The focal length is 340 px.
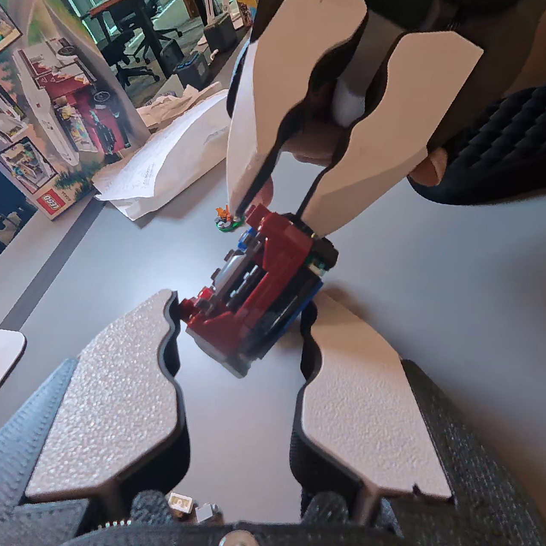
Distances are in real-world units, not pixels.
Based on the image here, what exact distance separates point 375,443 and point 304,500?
0.14 m

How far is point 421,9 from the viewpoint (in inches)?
5.77

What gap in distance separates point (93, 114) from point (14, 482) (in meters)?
0.60

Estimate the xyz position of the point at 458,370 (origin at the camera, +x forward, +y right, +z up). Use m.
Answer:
(0.203, 0.105, -0.058)

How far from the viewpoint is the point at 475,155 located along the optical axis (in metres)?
0.29

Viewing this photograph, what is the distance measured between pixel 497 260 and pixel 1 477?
0.908ft

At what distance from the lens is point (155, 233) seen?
1.359 ft

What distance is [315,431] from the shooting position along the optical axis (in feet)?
0.23

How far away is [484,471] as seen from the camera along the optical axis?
0.212ft

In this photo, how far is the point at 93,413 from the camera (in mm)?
69

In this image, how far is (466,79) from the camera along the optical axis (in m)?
0.13

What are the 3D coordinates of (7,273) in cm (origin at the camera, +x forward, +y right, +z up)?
(48.2, -39.7, -0.4)

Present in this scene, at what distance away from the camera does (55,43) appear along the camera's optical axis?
481mm

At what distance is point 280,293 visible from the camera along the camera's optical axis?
10.5 cm

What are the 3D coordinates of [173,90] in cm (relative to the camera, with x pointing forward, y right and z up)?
(86.1, -24.3, 42.1)
